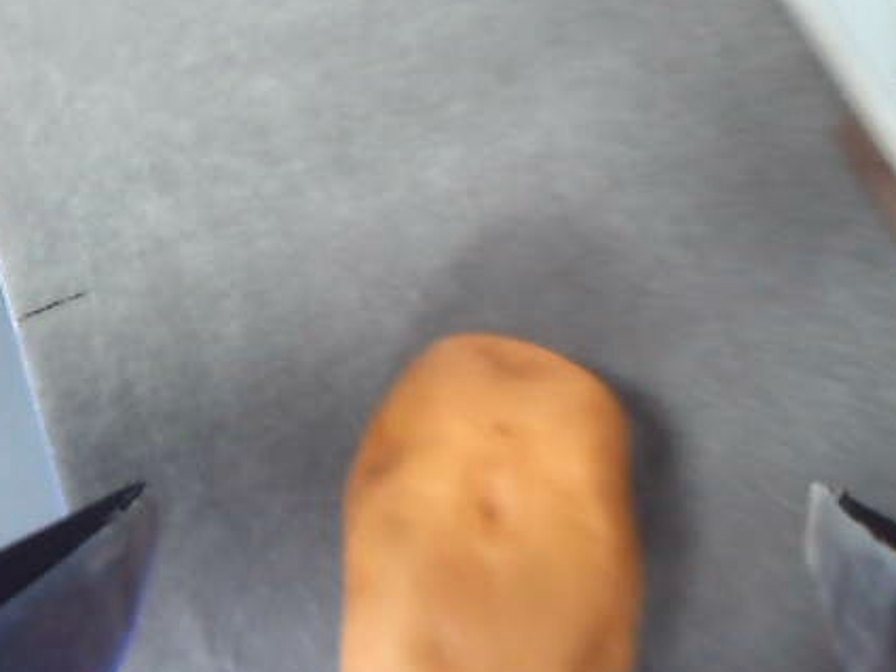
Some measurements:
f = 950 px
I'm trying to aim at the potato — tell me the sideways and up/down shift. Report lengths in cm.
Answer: left 0.2 cm / down 3.1 cm
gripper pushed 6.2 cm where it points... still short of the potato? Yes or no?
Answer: no
